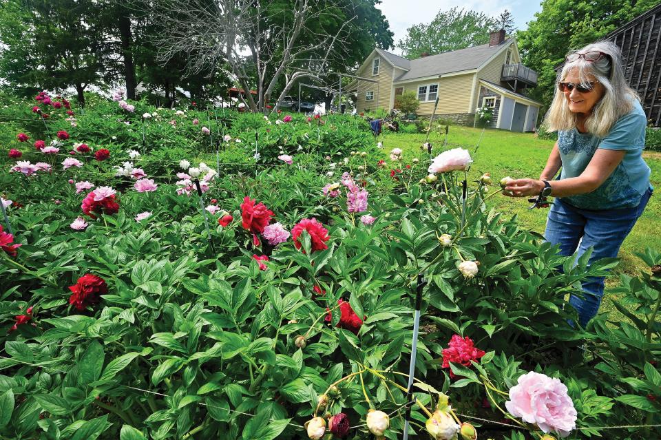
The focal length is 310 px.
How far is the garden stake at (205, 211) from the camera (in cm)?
132.5
